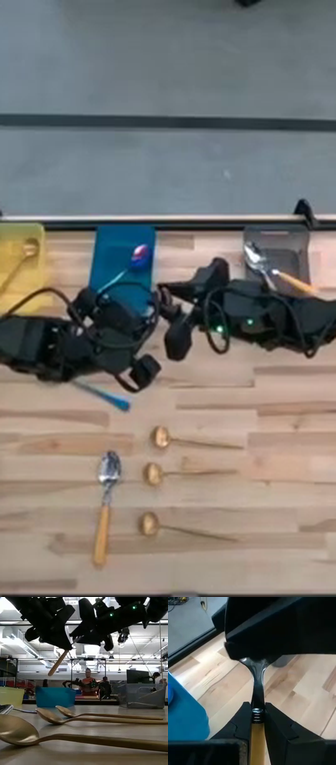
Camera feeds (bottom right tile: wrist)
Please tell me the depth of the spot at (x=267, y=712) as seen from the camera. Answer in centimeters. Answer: 9.0
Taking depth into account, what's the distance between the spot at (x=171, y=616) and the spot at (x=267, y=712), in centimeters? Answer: 252.0
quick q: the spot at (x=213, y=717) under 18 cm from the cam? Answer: nope
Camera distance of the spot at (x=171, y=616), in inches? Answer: 83.2
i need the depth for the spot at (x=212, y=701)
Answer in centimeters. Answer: 30.9
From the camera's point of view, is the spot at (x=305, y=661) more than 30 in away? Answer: nope
